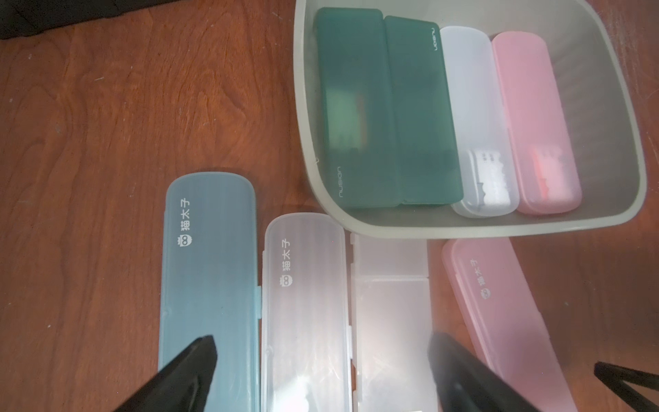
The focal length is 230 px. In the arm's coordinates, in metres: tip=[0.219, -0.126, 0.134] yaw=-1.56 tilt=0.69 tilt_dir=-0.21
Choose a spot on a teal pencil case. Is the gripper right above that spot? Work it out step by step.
Teal pencil case: at (211, 292)
Going straight down, the gripper lands at: (301, 298)
Offset right in the picture ~ -0.076 m
Offset up in the picture ~ 0.007 m
Picture right, in the arm's axes = (cos(yaw), sin(yaw)) = (cos(-1.56), sin(-1.56)) = (0.011, -1.000)
Picture up, in the arm's axes = (-sin(yaw), cos(yaw)) = (1.000, 0.011)
Move = offset right * picture right + offset up * picture up = -0.076 * (0.011, -1.000) + 0.007 * (1.000, 0.011) = (0.006, 0.076) m
Target = tip + move = (0.219, -0.126) + (0.006, 0.076) = (0.225, -0.050) m
Distance to move = sqrt(0.006**2 + 0.076**2) = 0.076 m
Lined up (within 0.02 m)? 0.076 >= 0.02, so no
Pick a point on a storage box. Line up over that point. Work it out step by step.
Storage box: at (598, 112)
Going straight down, the gripper lands at: (301, 298)
Offset right in the picture ~ 0.328 m
Offset up in the picture ~ 0.184 m
Picture right, in the arm's axes = (cos(yaw), sin(yaw)) = (cos(-1.56), sin(-1.56)) = (0.011, -1.000)
Picture up, in the arm's axes = (-sin(yaw), cos(yaw)) = (1.000, 0.011)
Move = offset right * picture right + offset up * picture up = 0.328 * (0.011, -1.000) + 0.184 * (1.000, 0.011) = (0.188, -0.326) m
Target = tip + move = (0.219, -0.126) + (0.188, -0.326) = (0.407, -0.452) m
Distance to move = sqrt(0.188**2 + (-0.326)**2) = 0.376 m
Lined up before the move (within 0.02 m)? 0.376 >= 0.02, so no
